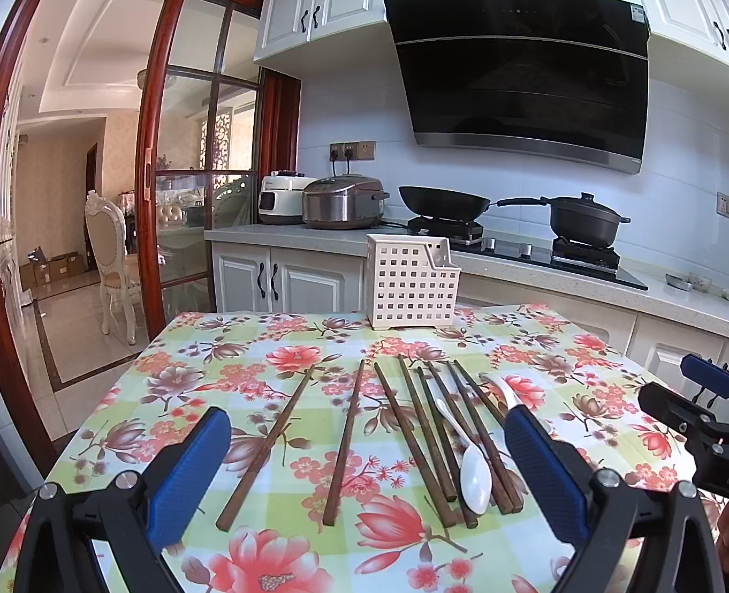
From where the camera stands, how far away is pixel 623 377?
14.94 inches

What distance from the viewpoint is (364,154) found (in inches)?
57.66

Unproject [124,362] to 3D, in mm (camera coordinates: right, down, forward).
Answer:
(-1555, 397, 1685)

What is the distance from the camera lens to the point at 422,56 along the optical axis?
3.106 ft

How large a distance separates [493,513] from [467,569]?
0.06 meters

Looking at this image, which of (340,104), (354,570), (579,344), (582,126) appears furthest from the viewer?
(340,104)

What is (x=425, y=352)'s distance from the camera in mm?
462

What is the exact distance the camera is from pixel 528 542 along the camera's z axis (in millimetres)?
162

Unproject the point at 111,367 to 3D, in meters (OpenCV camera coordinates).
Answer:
(-1.613, 0.422, 1.604)

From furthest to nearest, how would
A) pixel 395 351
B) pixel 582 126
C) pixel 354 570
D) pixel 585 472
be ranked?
pixel 582 126 → pixel 395 351 → pixel 354 570 → pixel 585 472

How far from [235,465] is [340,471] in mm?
89

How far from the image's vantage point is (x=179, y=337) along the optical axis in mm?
466

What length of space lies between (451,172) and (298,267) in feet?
2.46

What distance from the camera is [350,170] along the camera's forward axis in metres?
1.52

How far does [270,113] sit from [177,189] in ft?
2.21

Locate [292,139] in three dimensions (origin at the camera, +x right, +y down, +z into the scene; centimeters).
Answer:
(-39.0, -85.8, 162.3)

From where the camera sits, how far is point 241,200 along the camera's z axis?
5.293 ft

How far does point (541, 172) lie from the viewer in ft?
3.56

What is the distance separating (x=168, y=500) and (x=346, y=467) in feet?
0.69

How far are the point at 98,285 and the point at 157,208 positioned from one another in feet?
11.06

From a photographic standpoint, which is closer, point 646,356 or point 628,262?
point 646,356

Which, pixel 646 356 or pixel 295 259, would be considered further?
pixel 295 259

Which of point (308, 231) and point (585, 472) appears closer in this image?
point (585, 472)
